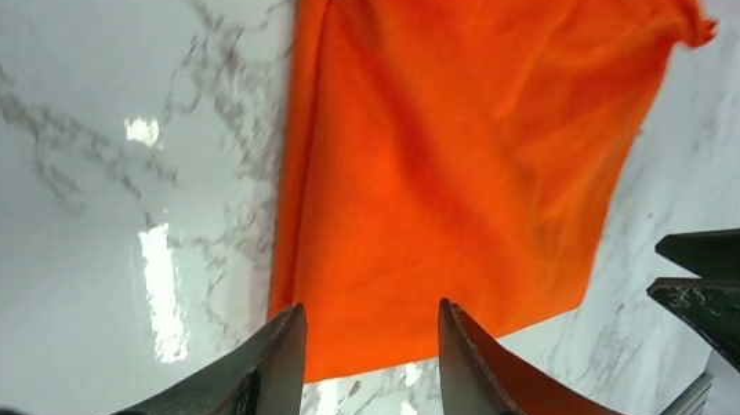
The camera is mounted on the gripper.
<question>how far in front of the tool tip is the orange cloth seen at (482, 53), along the approach
a) 11.0 cm b) 6.8 cm c) 28.3 cm d) 17.6 cm</question>
<answer>a)</answer>
<question>I need to center on the orange cloth seen at (482, 53). Shift left or right?
a) right b) left</question>
<answer>a)</answer>
